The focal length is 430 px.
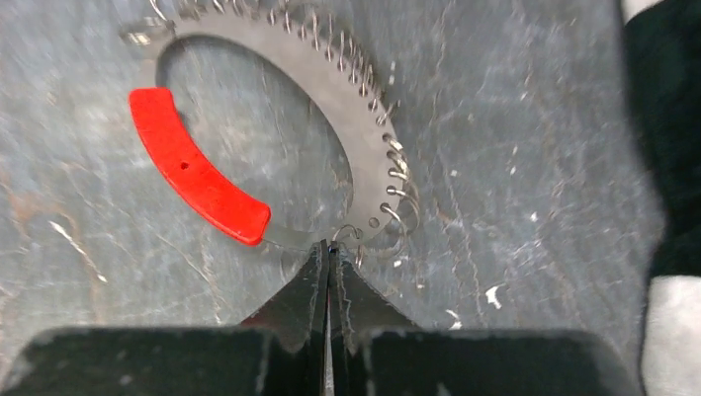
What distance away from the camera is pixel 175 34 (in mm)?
187

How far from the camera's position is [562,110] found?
0.231 m

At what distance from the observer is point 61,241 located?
17.3 cm

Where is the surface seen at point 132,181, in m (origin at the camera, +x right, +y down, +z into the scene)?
(-0.095, -0.007, 0.182)

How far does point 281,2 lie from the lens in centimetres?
20.4

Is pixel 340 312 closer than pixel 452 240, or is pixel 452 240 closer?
pixel 340 312

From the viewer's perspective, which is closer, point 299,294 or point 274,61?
point 299,294

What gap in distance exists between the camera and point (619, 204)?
0.765 ft

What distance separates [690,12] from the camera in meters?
0.207

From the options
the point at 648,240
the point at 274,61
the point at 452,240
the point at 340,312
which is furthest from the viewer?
the point at 648,240

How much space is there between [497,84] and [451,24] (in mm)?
39

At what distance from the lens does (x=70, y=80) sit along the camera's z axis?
0.180 m

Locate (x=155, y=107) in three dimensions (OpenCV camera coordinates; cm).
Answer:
(-8.3, -3.9, 17.8)

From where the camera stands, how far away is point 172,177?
0.169 metres

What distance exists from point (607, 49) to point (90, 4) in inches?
10.40

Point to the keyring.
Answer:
(199, 180)

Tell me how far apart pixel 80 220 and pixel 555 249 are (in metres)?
0.225

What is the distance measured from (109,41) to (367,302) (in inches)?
6.77
